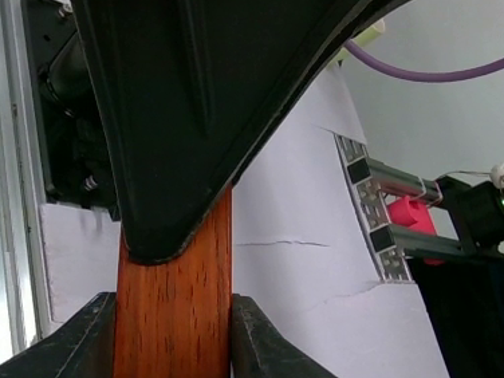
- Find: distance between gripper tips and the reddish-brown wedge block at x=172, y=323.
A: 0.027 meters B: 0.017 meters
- B
